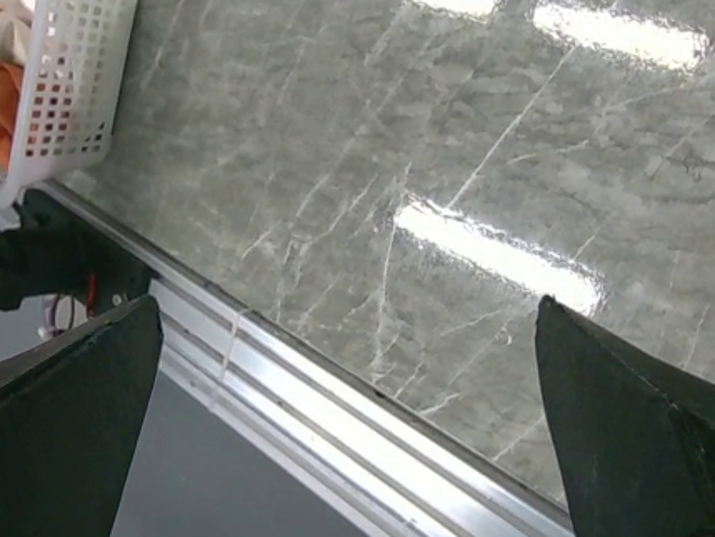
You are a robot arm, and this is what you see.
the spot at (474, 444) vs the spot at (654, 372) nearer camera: the spot at (654, 372)
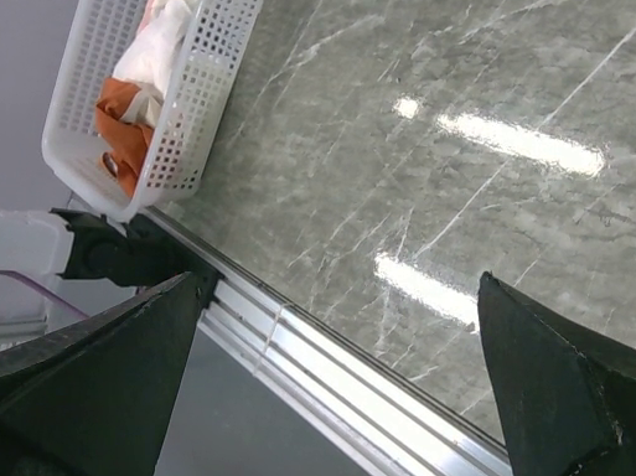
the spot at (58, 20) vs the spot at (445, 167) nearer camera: the spot at (445, 167)
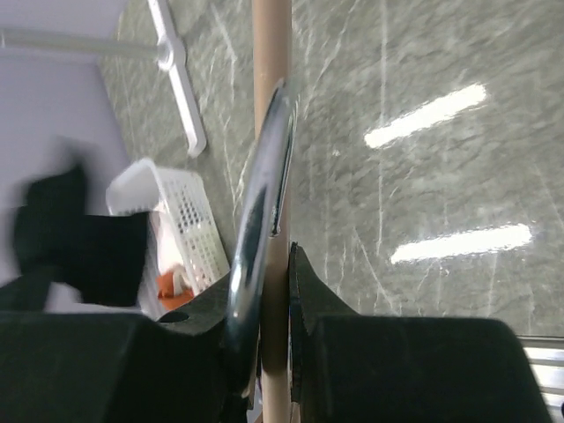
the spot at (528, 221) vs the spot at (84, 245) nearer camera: the spot at (528, 221)
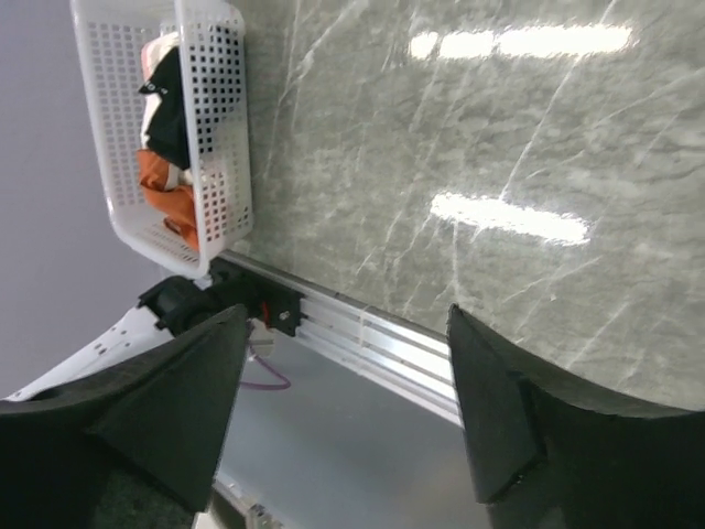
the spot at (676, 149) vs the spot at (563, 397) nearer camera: the spot at (563, 397)
